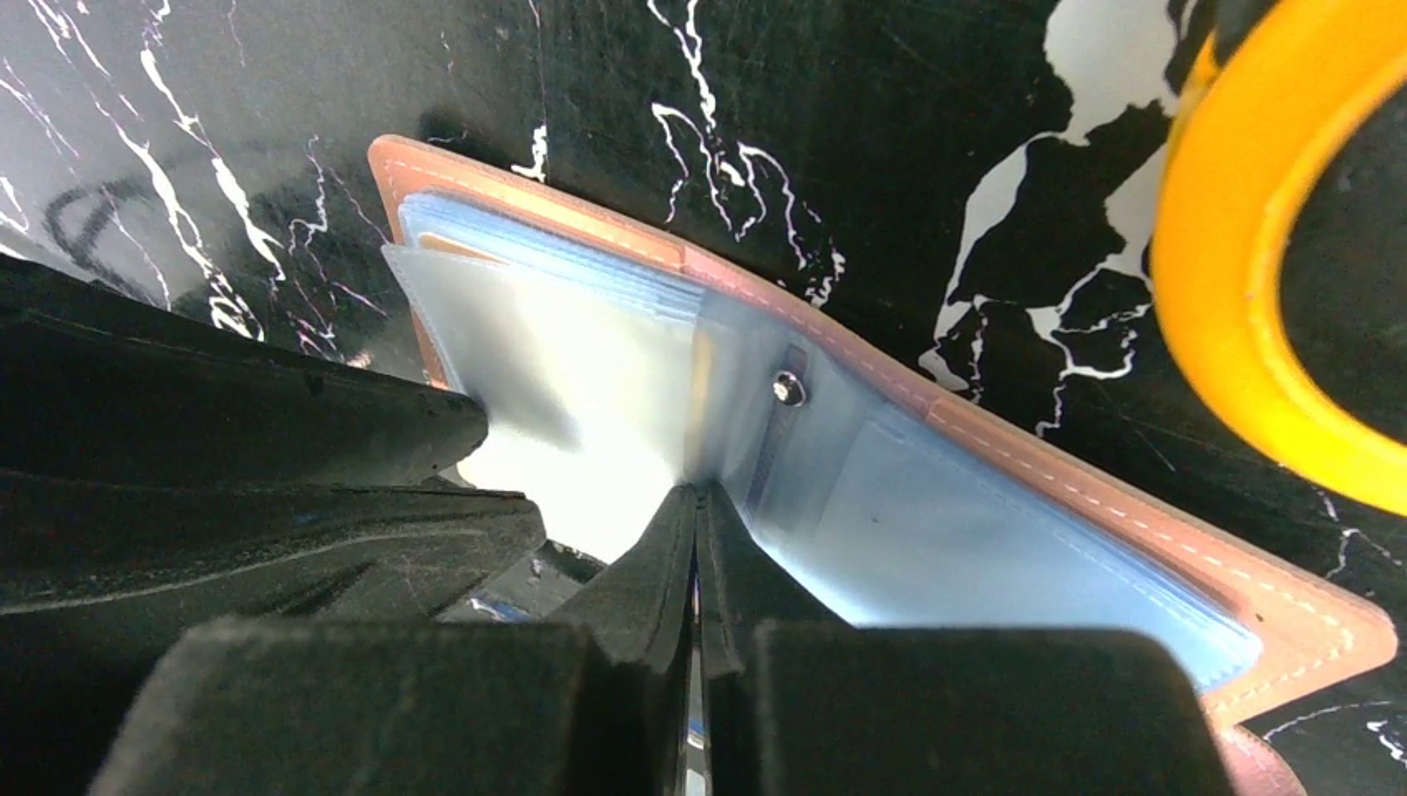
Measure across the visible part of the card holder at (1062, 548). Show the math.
True size ≈ 16.5 cm
Edge pixels: (407, 289), (1328, 683)
Size in pixels = sqrt((1328 - 407)^2 + (683 - 289)^2) = 1002 px
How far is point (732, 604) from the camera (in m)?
0.08
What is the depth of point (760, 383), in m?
0.12
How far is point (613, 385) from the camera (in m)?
0.14
